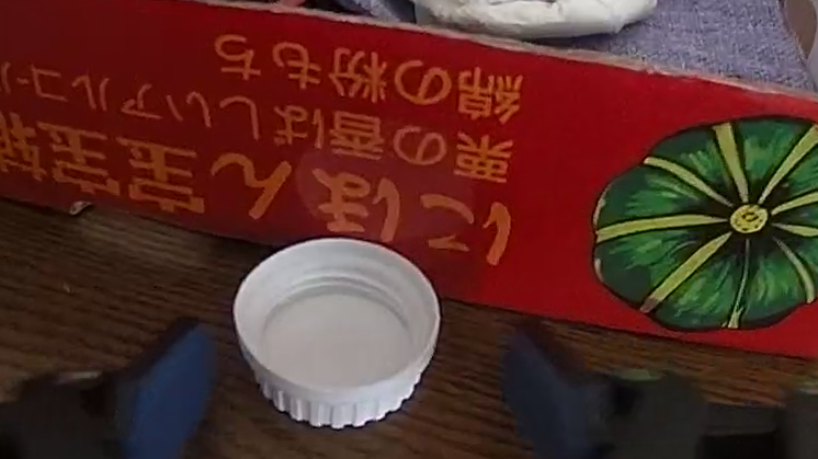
I'm wondering whether the white screw lid at 336,319 is less wide than 0.6in. (yes/no)
Answer: no
